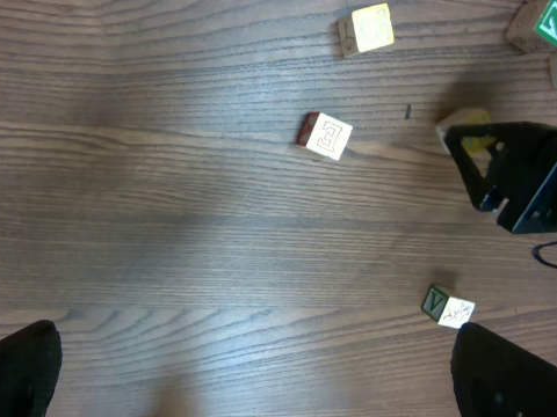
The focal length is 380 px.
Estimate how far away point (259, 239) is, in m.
0.345
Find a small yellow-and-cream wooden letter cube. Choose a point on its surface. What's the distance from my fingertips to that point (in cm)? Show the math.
Where the fingertips would meet: pixel (247, 342), depth ≈ 9.5 cm
Small yellow-and-cream wooden letter cube: pixel (367, 30), depth ≈ 28.4 cm
Forward = object depth − fingertip depth = 28.4 − 9.5 = 18.9 cm
Right of the fingertips ≈ 8.9 cm
Down from the fingertips ≈ -17.0 cm
Total distance = √(forward² + right² + down²) = √(18.9² + 8.9² + (-17.0)²) = 26.9 cm
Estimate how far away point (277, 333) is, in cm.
37.2
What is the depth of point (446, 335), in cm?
40.2
